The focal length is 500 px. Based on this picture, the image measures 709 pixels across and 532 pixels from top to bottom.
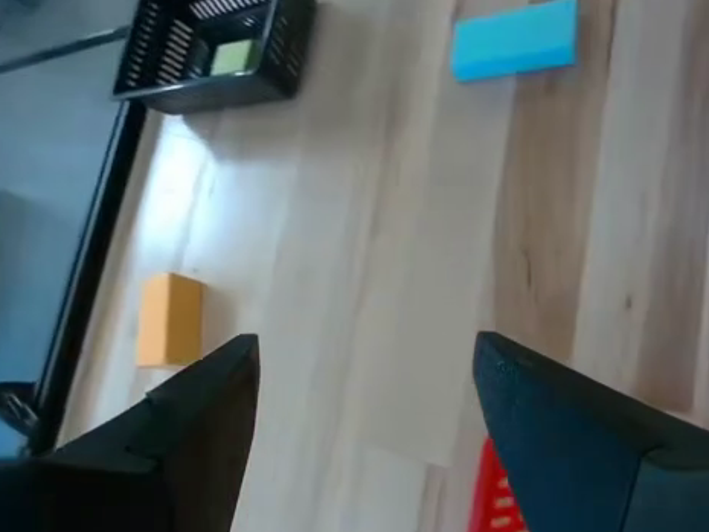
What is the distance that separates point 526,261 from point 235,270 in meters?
0.188

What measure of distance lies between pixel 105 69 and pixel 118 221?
2472mm

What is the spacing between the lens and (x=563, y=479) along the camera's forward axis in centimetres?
7.5

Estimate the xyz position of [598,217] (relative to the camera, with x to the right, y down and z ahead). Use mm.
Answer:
(110, -22, 229)

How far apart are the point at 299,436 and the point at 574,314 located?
0.518 feet

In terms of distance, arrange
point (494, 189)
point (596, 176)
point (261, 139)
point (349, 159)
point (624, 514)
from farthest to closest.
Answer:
point (261, 139) → point (349, 159) → point (494, 189) → point (596, 176) → point (624, 514)

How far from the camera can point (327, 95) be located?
331 millimetres

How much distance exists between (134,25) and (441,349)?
1.138 ft

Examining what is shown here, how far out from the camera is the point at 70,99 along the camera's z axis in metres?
2.553

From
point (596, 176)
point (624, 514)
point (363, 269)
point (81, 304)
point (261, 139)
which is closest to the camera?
point (624, 514)

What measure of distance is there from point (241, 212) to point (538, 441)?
29.2 cm

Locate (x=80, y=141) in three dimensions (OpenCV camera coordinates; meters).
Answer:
(-1.376, -0.627, 2.396)

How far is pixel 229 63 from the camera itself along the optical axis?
34.1 cm

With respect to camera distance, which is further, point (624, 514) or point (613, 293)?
point (613, 293)

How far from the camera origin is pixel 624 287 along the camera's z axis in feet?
0.712

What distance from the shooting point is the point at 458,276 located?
0.255m

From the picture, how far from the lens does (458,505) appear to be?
0.227 meters

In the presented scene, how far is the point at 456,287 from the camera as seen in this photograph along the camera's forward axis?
0.832 feet

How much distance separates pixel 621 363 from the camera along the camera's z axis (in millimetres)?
210

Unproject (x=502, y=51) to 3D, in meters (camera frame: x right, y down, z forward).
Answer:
(0.076, -0.111, 0.259)

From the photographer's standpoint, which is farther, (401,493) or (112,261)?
(112,261)

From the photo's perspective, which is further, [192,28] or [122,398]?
[192,28]

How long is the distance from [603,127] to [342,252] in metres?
0.148
